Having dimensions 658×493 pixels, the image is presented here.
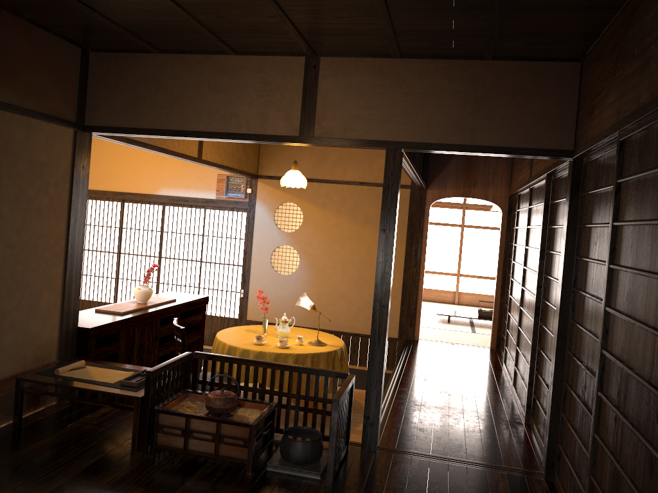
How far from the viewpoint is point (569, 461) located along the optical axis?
321 cm

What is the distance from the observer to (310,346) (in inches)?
218

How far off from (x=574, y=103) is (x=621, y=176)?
3.66 feet

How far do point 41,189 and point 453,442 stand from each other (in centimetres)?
334

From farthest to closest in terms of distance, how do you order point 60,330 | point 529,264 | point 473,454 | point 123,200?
point 123,200 > point 529,264 > point 60,330 > point 473,454

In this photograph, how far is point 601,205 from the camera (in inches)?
119

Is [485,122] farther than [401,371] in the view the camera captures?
No

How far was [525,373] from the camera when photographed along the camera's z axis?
15.9 feet

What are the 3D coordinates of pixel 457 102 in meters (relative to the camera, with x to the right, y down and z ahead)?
(0.82, -0.82, 3.66)

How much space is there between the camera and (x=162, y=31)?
3608mm

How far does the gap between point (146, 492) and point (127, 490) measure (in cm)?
10

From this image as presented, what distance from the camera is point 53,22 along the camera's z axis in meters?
3.62

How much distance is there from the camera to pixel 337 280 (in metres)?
7.78

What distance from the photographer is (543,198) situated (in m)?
4.71

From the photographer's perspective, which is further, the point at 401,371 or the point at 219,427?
the point at 401,371

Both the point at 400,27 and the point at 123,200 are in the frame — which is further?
the point at 123,200

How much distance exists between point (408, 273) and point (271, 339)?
253 cm

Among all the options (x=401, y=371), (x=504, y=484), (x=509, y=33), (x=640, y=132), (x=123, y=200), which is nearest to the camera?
(x=640, y=132)

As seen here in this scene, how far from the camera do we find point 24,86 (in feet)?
11.9

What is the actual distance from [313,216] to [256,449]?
4.71 metres

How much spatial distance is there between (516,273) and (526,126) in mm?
2813

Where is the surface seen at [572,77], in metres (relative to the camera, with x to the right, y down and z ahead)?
(1.50, -0.94, 3.51)

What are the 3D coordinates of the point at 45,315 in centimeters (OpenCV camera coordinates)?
(-199, 60, 400)
